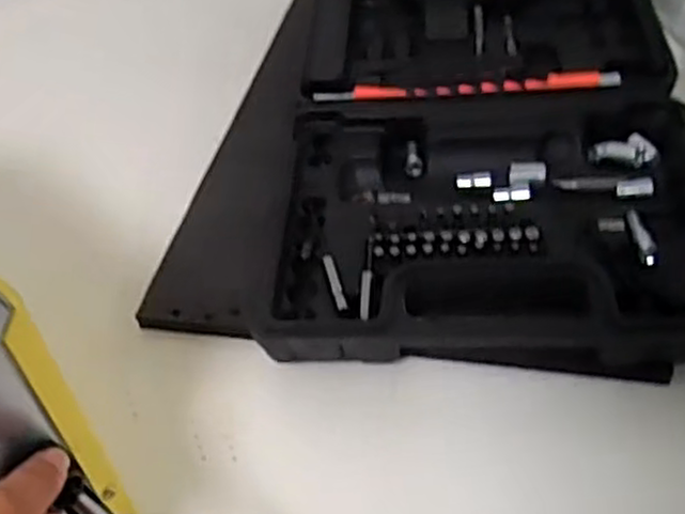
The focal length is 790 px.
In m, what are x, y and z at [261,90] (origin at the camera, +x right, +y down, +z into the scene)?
(-0.052, -0.107, 0.518)

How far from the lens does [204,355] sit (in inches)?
14.63

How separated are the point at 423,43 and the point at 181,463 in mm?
310

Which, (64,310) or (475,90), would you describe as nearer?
(64,310)

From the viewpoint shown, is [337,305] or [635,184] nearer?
[337,305]

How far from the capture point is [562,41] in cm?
50.5

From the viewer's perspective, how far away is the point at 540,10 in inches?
21.01

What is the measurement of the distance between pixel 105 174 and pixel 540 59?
270 mm

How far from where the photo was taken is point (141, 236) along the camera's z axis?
0.43 meters

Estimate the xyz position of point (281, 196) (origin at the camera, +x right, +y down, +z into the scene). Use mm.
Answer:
(-30, -30, 397)

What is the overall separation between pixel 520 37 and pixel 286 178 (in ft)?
0.66

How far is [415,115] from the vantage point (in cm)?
43.8

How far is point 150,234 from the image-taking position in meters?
0.43

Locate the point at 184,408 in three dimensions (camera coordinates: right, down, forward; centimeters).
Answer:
(-7.1, 6.8, 35.2)

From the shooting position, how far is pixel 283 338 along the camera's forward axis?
33.7cm

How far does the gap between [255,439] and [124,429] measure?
0.196 ft

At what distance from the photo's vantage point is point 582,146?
1.395 feet

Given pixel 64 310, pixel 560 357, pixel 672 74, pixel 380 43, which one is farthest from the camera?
pixel 380 43

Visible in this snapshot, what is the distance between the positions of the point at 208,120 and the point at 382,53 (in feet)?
0.39

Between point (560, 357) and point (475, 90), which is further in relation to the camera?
point (475, 90)

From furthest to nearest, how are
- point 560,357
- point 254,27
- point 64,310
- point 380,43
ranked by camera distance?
point 254,27
point 380,43
point 64,310
point 560,357

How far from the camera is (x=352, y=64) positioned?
494 mm

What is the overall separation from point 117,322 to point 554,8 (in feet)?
1.15
